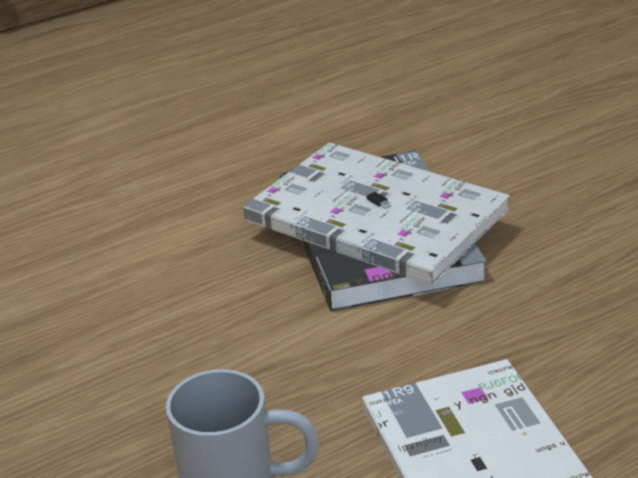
The segment joining the spot at pixel (517, 455) and the mug at (237, 445) has a length of 215 mm.
The camera depth at the book at (369, 230) is 1096 mm.
From the camera's viewpoint, the farther of the spot at pixel (268, 391) and the spot at pixel (247, 69) is the spot at pixel (247, 69).
Looking through the camera, the spot at pixel (517, 455) is about 877 mm away.
Measured from the camera, the farther of the mug at (237, 445) and the spot at pixel (269, 158) is the spot at pixel (269, 158).
Of the spot at pixel (312, 379) and the spot at pixel (290, 210), nearest the camera position is the spot at pixel (312, 379).
